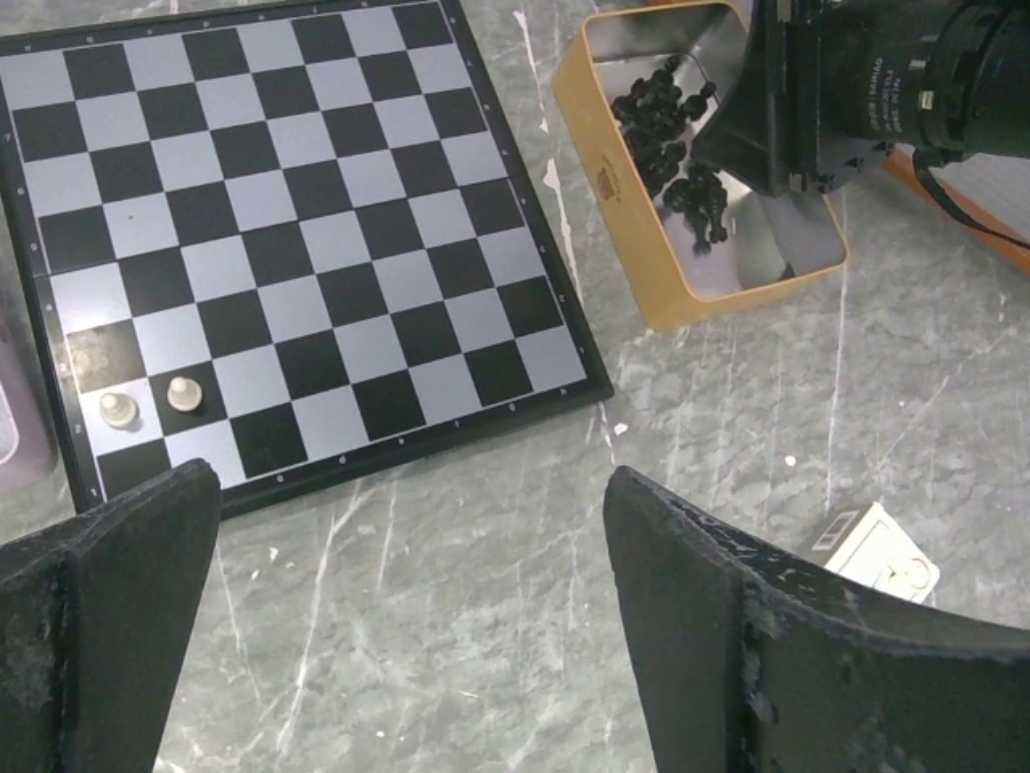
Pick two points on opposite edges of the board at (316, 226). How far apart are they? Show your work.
True size ≈ 28.0 cm
Opposite edges: (28, 295), (528, 176)
Size in pixels = √((528 − 28)² + (295 − 176)²) = 514 px
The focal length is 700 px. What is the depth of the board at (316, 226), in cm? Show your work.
Distance = focal length × true size ÷ size in pixels = 700 × 28.0 ÷ 514 = 38.1 cm
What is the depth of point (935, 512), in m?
0.435
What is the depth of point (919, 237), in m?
0.490
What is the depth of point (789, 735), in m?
0.071
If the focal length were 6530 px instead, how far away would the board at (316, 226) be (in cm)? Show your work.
Distance = focal length × true size ÷ size in pixels = 6530 × 28.0 ÷ 514 = 355.7 cm
